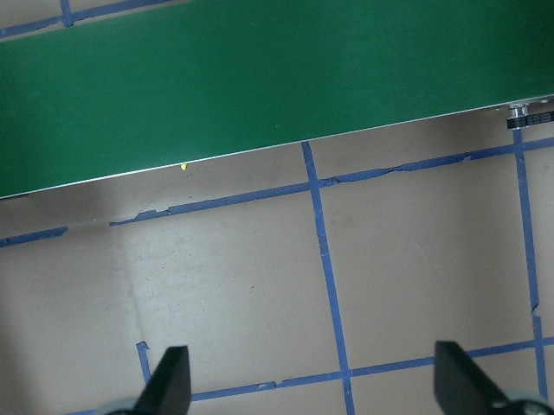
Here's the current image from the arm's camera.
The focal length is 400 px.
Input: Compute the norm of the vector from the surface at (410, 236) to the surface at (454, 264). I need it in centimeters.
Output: 6.3cm
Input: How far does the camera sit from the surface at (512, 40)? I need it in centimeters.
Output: 37.6cm
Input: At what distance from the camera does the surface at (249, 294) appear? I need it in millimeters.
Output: 493mm
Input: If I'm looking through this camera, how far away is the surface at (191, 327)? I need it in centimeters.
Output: 50.1cm
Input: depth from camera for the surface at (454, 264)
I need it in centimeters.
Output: 48.1cm
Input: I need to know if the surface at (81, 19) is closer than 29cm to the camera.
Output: no
